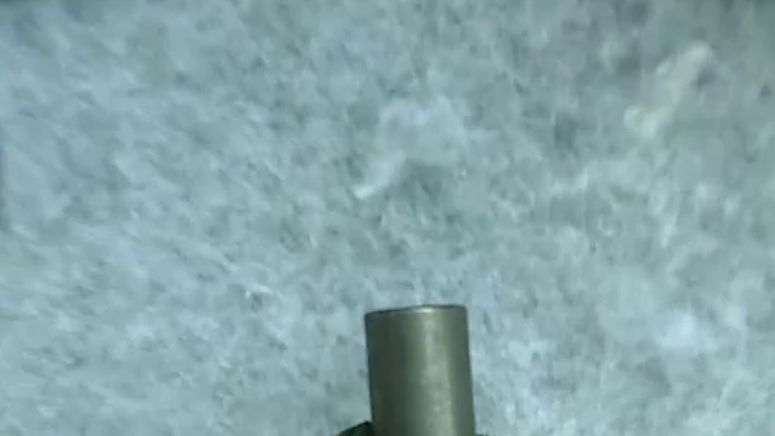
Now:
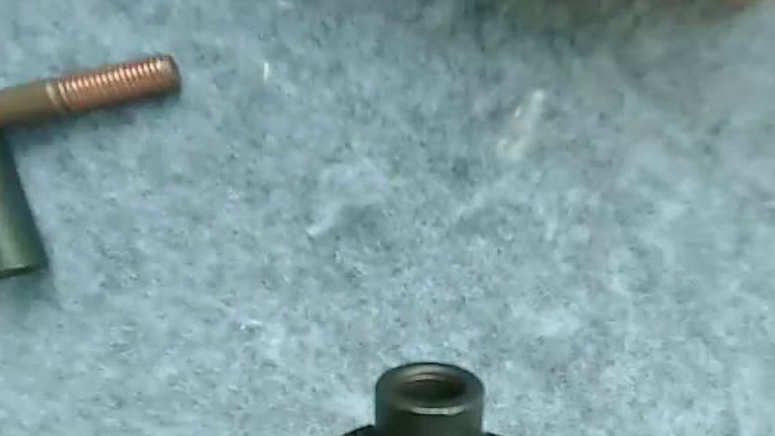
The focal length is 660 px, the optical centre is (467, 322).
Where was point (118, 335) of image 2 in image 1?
[82, 276]
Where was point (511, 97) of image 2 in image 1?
[654, 45]
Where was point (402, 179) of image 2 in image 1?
[485, 132]
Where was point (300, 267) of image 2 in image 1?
[332, 228]
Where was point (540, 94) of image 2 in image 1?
[700, 50]
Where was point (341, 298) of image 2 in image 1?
[379, 276]
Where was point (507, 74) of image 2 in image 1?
[653, 9]
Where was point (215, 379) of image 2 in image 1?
[203, 351]
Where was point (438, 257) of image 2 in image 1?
[513, 243]
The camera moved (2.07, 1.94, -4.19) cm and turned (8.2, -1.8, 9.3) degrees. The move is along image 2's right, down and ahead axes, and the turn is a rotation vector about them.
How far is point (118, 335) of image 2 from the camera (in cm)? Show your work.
Same point in image 1: (82, 276)
Lens distortion: small
Without the rotation = (82, 276) rotated by (-8.2, 1.8, -9.3) degrees = (112, 431)
Shift in y = 431 - 335 = 96 px
Pixels from centre = 431 - 322 = 109 px
Depth = (focal length * move down - pixels from centre * move ahead) / shift = (660 * 1.94 - 109 * (-4.19)) / 96 = (1280.4 - (-456.71)) / 96 = 1737.11 / 96 = 18.1 cm
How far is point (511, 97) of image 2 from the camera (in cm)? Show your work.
Same point in image 1: (654, 45)
Lens distortion: small
Without the rotation = (654, 45) rotated by (-8.2, 1.8, -9.3) degrees = (629, 122)
Shift in x = 629 - 511 = 118 px
Pixels from centre = 629 - 467 = 162 px
Depth = (focal length * move right - pixels from centre * move ahead) / shift = (660 * 2.07 - 162 * (-4.19)) / 118 = (1366.2 - (-678.78)) / 118 = 2044.98 / 118 = 17.3 cm
